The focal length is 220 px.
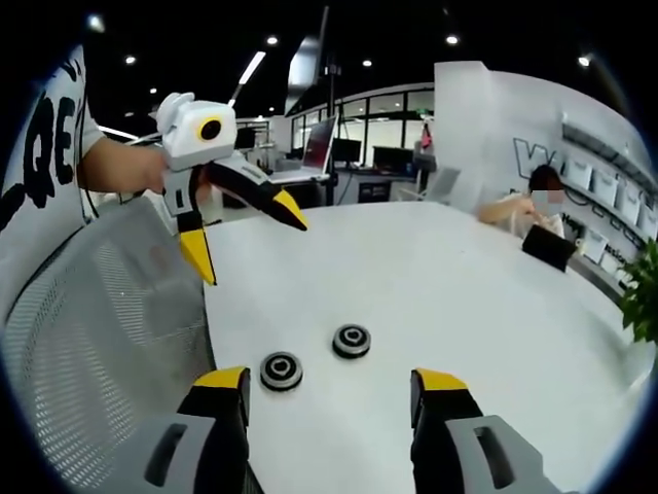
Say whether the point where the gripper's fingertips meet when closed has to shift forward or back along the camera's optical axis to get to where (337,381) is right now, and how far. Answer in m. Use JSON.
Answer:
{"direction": "forward", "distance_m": 0.075}

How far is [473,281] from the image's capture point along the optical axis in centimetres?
38.7

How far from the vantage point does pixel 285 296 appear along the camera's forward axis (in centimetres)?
31.7

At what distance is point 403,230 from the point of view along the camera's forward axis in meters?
0.619

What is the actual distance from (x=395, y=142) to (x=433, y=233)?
10.001ft

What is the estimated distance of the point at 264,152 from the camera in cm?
362.0

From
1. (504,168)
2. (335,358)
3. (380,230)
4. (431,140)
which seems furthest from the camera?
(431,140)

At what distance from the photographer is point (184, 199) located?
179 mm

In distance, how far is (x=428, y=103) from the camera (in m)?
2.299

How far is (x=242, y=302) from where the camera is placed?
0.982 ft

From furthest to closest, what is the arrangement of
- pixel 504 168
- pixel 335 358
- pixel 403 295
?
pixel 504 168 > pixel 403 295 > pixel 335 358

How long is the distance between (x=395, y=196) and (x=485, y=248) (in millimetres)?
1666

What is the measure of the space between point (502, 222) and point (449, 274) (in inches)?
27.51

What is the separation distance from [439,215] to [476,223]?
0.194m

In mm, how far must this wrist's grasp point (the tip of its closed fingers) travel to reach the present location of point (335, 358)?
111

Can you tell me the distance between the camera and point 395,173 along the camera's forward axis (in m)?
2.196

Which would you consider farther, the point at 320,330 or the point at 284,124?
the point at 284,124

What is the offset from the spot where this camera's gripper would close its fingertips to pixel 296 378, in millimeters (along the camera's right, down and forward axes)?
(-37, 49, 59)

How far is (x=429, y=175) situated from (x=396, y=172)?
38.0cm

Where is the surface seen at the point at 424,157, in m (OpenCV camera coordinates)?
(1.036, -1.156, 2.076)

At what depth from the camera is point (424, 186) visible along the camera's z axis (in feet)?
7.152

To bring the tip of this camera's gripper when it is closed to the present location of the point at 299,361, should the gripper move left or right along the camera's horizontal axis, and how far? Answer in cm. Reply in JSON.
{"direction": "left", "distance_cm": 3.6}

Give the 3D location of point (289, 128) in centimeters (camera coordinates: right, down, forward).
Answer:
(-98.8, -314.9, 438.1)

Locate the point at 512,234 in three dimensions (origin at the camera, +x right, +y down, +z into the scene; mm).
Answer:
(858, -130, 762)

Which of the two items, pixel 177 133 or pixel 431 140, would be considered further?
pixel 431 140

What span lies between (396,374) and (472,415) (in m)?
0.172

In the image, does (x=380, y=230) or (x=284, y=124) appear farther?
(x=284, y=124)
